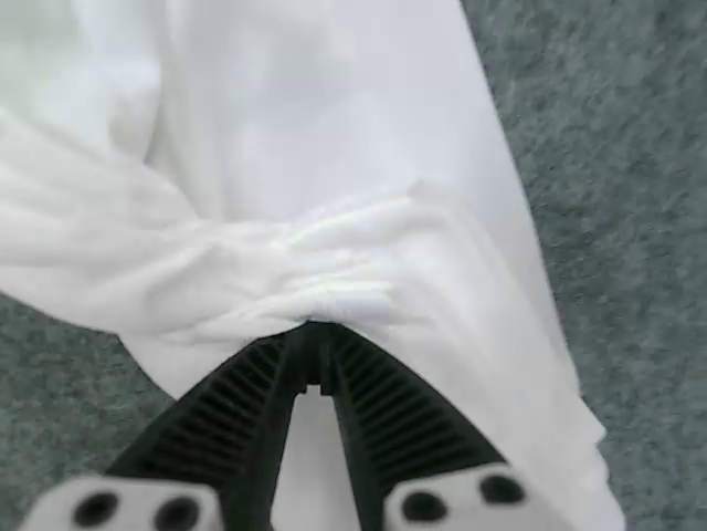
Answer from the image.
[request] How far does the camera sit from the spot at (x=619, y=402)? Reply in plain English.
[reply] The distance from the camera to the spot at (x=619, y=402) comes out to 18.1 cm.
[request] distance camera the spot at (x=54, y=176)
Reply in plain English.
[reply] The depth of the spot at (x=54, y=176) is 12.0 cm.
[request] i need the depth for the spot at (x=21, y=430)
Reply in plain English.
[reply] The camera is separated from the spot at (x=21, y=430) by 15.8 cm.
[request] Give me the depth of the spot at (x=407, y=32). Reply in plain English.
[reply] Judging by eye, the spot at (x=407, y=32) is 12.4 cm from the camera.
[request] Checking: how far is the spot at (x=655, y=350) from my camera right now? Reply in plain English.
[reply] The spot at (x=655, y=350) sits 17.4 cm from the camera.
